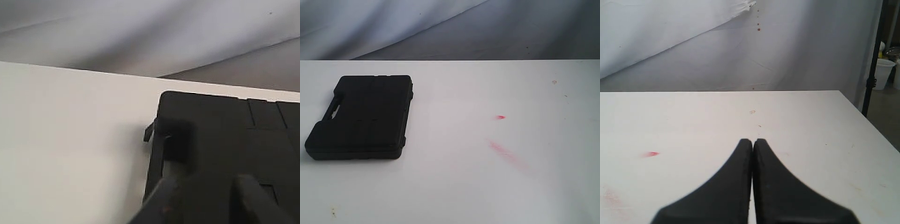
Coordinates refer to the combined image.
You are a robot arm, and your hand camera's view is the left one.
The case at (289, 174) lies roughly 11 inches from the fingertips.
